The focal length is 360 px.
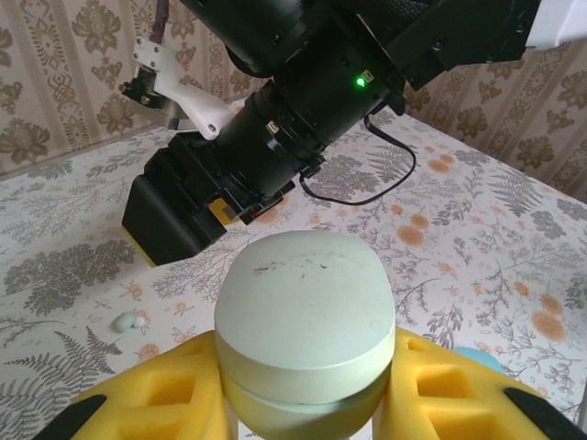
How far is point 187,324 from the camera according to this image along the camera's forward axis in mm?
378

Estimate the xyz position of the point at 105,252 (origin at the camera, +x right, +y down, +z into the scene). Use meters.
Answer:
(-0.230, 0.038, 0.426)

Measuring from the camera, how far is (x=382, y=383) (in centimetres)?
7.3

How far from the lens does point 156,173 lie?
0.218 metres

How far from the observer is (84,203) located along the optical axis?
18.81 inches

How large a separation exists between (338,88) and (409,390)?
166 millimetres

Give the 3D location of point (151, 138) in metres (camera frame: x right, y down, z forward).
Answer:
(-0.245, -0.138, 0.601)

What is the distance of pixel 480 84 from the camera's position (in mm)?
739

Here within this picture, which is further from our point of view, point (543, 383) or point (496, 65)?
point (496, 65)

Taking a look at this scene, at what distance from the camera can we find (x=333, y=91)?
197 millimetres

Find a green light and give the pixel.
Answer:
(361, 81)

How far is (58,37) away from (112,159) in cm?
17.4

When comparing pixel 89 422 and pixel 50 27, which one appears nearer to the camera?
pixel 89 422

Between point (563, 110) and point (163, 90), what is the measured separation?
740 millimetres

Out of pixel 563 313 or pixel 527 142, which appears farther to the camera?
pixel 527 142

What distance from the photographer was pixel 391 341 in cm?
7.1

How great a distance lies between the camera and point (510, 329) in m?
0.435

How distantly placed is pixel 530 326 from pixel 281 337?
490mm
